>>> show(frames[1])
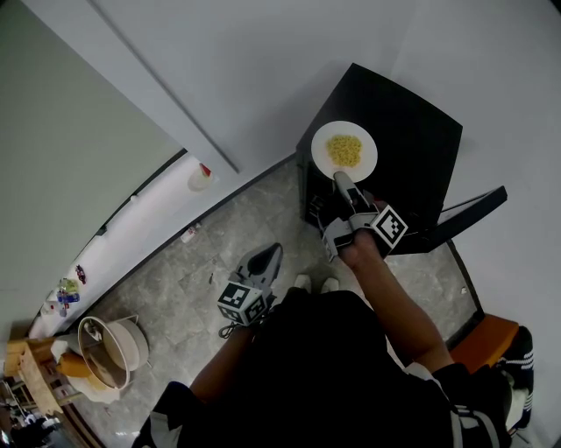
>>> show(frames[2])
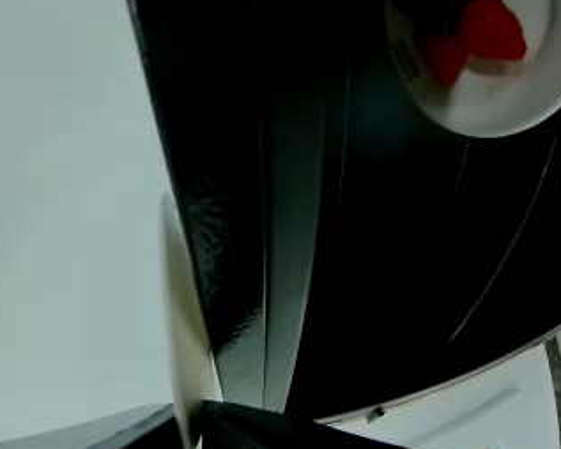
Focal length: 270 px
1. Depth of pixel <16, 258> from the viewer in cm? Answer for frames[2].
54.3 cm
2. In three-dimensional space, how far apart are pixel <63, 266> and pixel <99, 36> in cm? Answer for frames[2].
59.3 cm
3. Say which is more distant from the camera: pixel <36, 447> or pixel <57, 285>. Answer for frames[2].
pixel <57, 285>
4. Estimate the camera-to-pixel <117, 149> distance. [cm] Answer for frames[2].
73.0 cm
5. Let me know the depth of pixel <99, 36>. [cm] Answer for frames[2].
46.9 cm
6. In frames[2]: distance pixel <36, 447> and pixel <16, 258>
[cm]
55.3 cm
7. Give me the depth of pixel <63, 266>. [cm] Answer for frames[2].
55.5 cm
